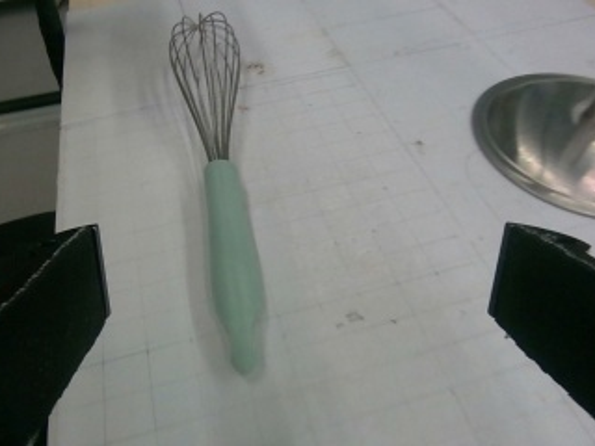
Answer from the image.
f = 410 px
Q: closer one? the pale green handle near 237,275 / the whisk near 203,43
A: The pale green handle is closest.
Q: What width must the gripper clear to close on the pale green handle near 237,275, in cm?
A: Around 2.8 centimetres, I'd say.
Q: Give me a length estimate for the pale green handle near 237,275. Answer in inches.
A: around 4.9 inches
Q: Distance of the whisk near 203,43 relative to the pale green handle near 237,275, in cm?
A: My estimate is 26.4 centimetres.
